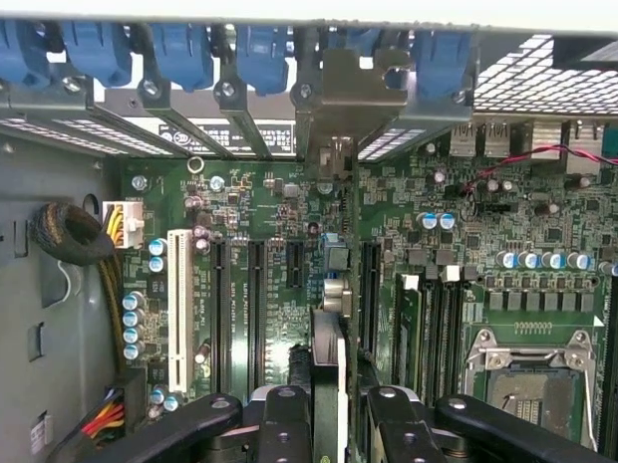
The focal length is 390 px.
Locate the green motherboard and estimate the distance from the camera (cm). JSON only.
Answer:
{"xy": [258, 203], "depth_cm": 21.3}

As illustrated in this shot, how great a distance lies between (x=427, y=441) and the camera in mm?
81

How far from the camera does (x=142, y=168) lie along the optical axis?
0.691 ft

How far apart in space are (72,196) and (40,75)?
9.7cm

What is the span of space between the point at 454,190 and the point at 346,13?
6.22 inches

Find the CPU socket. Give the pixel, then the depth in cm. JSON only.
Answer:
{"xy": [531, 376], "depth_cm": 22.2}

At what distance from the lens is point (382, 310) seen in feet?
0.72

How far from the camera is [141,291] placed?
214 millimetres

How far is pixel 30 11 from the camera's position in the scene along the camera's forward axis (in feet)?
0.20

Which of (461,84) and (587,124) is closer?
(461,84)

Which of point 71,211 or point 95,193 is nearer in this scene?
point 71,211

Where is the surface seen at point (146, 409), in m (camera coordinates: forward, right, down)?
(0.211, -0.089, 0.098)

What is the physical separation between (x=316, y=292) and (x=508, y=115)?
0.422 ft

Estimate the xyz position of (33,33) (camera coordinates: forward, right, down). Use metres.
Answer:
(0.092, -0.065, -0.047)

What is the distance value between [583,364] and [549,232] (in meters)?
0.08

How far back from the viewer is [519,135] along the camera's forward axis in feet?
0.64

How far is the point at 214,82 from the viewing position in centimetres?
10.1

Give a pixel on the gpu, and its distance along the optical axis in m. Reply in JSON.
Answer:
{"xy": [327, 357], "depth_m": 0.140}

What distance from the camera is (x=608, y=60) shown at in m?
0.08

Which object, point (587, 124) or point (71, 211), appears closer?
point (71, 211)
